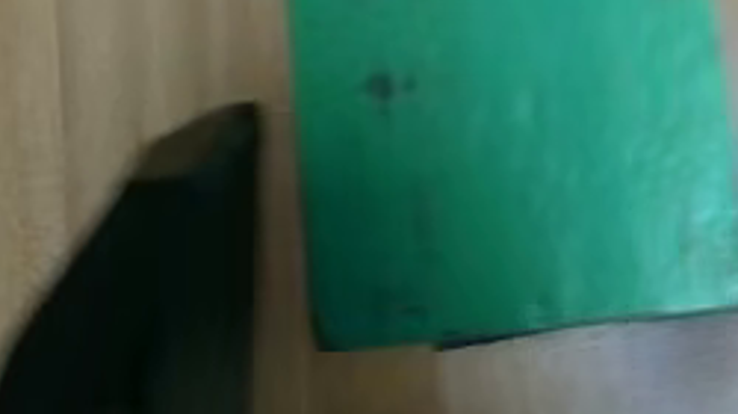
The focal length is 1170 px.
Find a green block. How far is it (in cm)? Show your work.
Pixel: (518, 140)
Edges: (299, 148), (727, 96)
Apparent size = √((727 − 299)² + (148 − 96)²) = 431 px
Real size ≈ 4.4 cm
Depth = focal length × real size ÷ apparent size = 1170 × 4.4 ÷ 431 = 11.9 cm
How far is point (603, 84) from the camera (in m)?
0.119
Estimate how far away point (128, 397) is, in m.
0.076
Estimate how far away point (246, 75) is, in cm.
20.1
